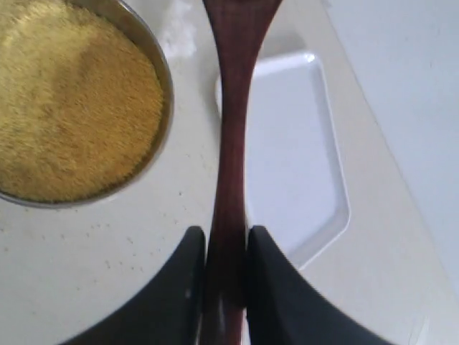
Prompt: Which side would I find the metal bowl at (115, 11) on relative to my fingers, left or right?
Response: Left

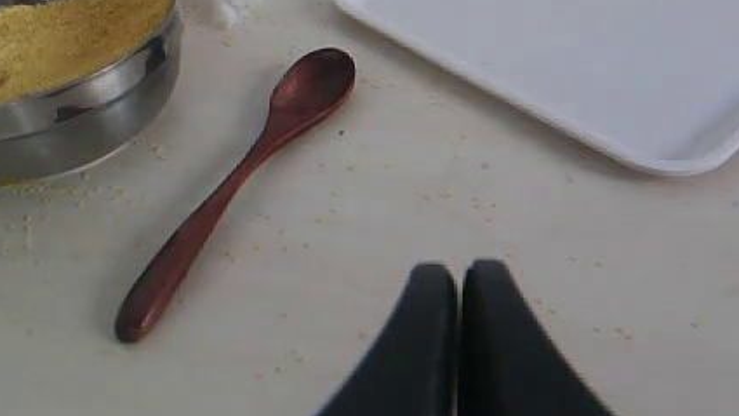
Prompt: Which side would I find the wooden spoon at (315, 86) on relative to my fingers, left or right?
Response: Left

